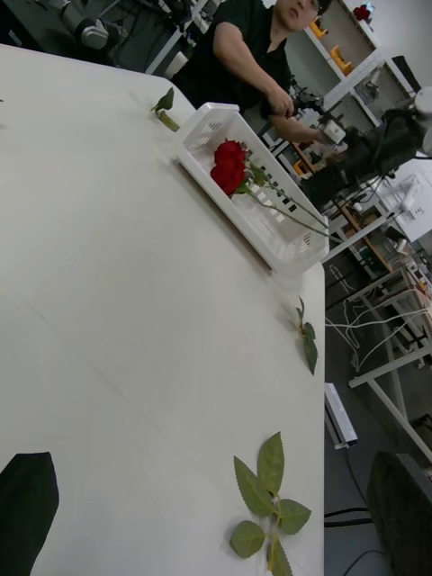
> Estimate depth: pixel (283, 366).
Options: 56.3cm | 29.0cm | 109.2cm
56.3cm
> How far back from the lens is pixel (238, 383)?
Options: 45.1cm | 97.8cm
45.1cm
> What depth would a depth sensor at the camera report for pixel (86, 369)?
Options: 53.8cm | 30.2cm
30.2cm
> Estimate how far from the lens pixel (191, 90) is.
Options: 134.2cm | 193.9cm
134.2cm
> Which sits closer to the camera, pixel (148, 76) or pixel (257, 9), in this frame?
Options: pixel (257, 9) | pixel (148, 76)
pixel (148, 76)
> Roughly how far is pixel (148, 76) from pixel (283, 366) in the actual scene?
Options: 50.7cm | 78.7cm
78.7cm
